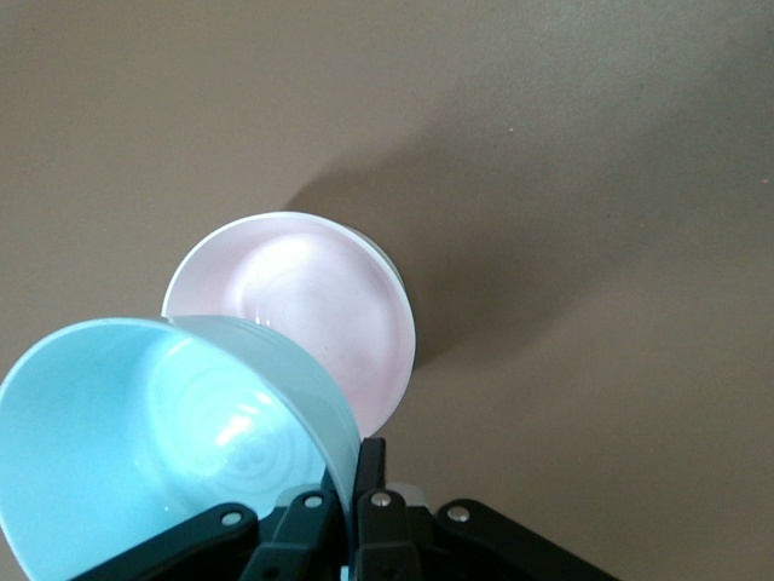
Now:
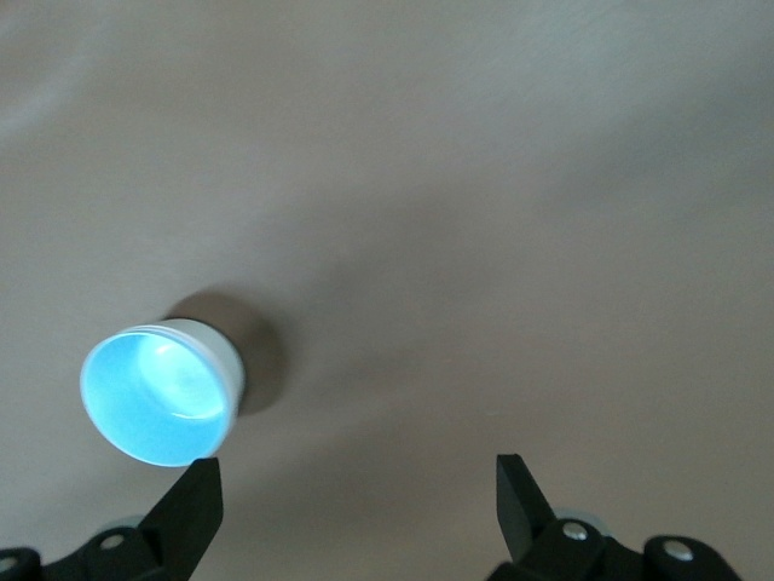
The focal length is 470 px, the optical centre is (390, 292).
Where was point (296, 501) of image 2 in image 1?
[487, 497]
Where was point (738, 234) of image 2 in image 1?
out of view
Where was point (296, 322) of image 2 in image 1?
[453, 199]
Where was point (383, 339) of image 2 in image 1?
[604, 193]
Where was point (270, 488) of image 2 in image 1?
[443, 482]
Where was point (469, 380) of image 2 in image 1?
out of view
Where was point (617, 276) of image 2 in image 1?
out of view
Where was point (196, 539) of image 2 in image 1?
on the gripper
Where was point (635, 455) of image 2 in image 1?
out of view
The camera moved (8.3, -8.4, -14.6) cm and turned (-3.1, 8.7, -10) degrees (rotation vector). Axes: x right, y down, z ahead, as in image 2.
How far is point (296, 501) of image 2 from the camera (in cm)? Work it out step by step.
In image 1: (487, 497)
Lens distortion: small
With the camera's turn undone = (487, 497) rotated by (3.1, -8.7, 10) degrees = (380, 472)
Disparity in x = 380 − 296 = 84 px
Pixels from centre = 380 − 390 = -10 px
Depth = (focal length × move right − pixels from centre × move ahead) / disparity = (470 × 8.3 − (-10) × (-14.6)) / 84 = (3901 − 146) / 84 = 3755 / 84 = 44.7 cm
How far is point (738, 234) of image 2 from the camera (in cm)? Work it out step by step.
In image 1: out of view, so can't triangulate
Estimated depth ≈ 32.5 cm
